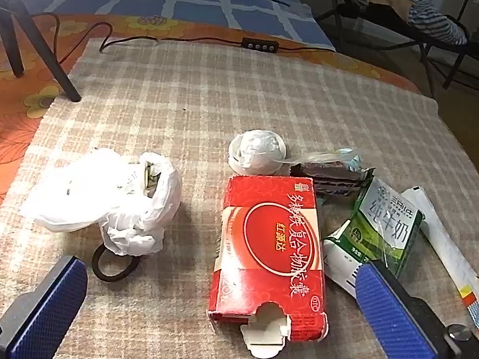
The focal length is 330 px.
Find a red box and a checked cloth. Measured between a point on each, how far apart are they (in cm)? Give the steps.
Red box: at (270, 252), depth ≈ 24.1 cm
Checked cloth: at (196, 96), depth ≈ 41.5 cm
Difference in the image plane ≈ 16.7 cm
Depth difference = 41.5 - 24.1 = 17.4 cm
Distance = √(difference in the image plane² + depth difference²) = √(16.7² + 17.4²) = 24.1 cm
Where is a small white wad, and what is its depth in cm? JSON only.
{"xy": [256, 149], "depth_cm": 31.3}
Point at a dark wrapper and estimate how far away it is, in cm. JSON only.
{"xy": [330, 174], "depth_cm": 30.0}
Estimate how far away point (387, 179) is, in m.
0.376
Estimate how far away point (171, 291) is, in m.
0.235
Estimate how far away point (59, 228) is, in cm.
21.5
